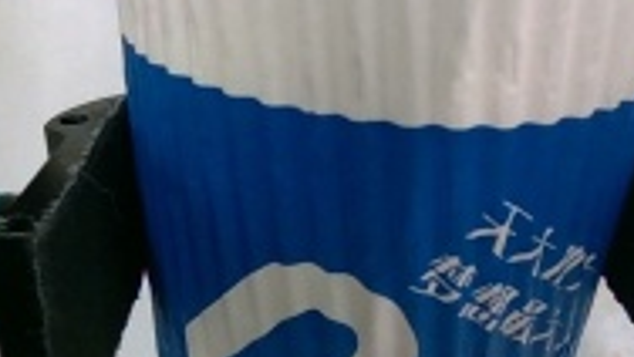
[INFO] estimated depth of the spot at pixel (402, 257): 6.7 cm
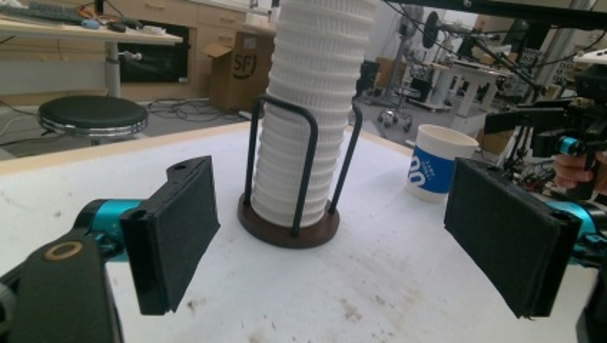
[INFO] estimated depth of the spot at pixel (45, 110): 96.1 cm
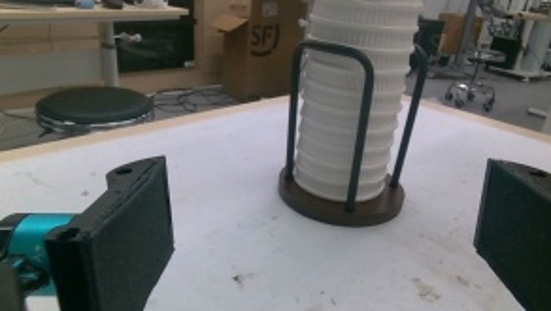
[INFO] estimated depth of the spot at pixel (350, 198): 30.2 cm
